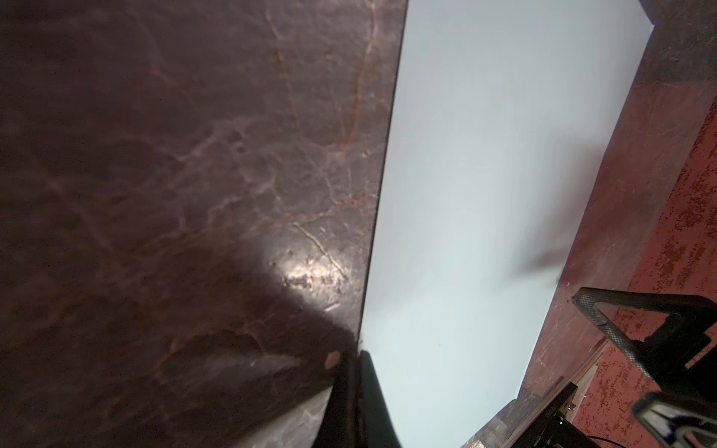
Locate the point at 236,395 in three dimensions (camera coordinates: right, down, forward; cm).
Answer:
(-3.5, 4.8, 7.4)

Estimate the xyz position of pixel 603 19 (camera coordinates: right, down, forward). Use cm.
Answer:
(11.7, -9.0, 11.9)

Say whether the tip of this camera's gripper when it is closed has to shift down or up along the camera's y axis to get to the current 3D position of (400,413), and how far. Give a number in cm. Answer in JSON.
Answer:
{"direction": "down", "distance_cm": 4.1}

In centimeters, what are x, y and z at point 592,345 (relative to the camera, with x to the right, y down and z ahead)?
(42.4, 20.7, 45.0)

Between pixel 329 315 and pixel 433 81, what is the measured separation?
0.078 m

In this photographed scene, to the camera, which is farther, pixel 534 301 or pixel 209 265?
pixel 534 301

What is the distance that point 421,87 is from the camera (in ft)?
0.251

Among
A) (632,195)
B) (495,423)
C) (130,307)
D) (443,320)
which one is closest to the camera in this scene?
(130,307)

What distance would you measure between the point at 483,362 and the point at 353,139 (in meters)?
0.173

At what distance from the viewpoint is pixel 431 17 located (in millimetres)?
72

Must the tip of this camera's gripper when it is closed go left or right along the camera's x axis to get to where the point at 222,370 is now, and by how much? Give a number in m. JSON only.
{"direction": "left", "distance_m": 0.037}

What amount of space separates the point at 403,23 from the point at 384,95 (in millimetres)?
18

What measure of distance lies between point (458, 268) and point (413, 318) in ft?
0.097

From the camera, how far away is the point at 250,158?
0.190 feet

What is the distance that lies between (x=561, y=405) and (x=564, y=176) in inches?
16.04

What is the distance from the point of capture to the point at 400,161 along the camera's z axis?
8.1 centimetres

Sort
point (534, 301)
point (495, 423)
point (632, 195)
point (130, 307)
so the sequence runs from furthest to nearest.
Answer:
point (632, 195) → point (495, 423) → point (534, 301) → point (130, 307)

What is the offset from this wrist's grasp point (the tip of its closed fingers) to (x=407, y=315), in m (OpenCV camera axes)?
(0.022, -0.013, 0.013)

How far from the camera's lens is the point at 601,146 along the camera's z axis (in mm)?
170

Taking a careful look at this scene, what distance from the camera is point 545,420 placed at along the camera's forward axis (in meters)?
0.349

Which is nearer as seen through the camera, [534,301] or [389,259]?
[389,259]

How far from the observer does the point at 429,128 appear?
0.269 feet

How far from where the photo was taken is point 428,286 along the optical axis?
0.354 feet

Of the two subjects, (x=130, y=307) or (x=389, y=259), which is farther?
(x=389, y=259)

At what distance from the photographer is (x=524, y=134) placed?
0.110m

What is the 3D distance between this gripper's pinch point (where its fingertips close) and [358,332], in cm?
1.1

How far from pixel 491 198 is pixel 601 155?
0.134 meters
